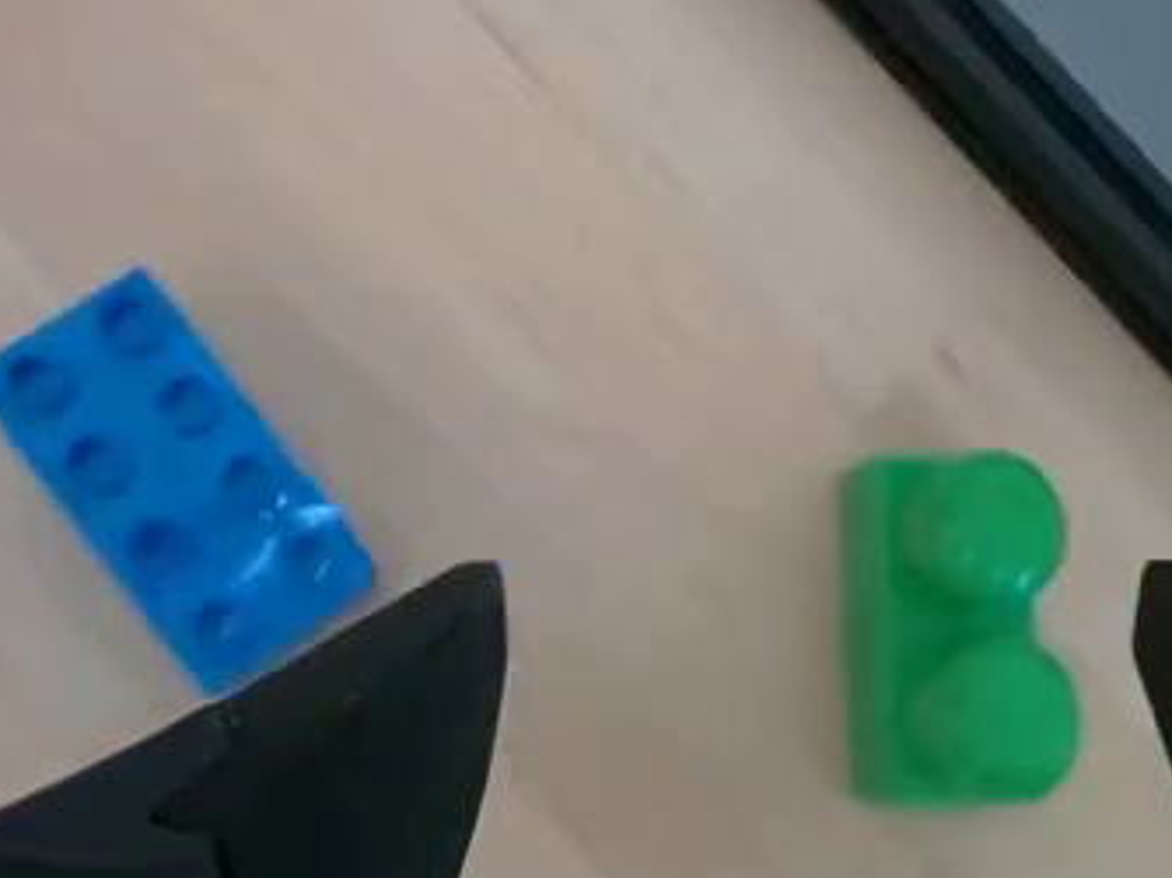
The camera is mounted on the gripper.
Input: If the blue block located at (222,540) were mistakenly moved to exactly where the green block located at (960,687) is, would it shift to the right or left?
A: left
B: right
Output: B
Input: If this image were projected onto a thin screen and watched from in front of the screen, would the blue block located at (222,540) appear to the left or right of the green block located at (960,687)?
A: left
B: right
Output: A
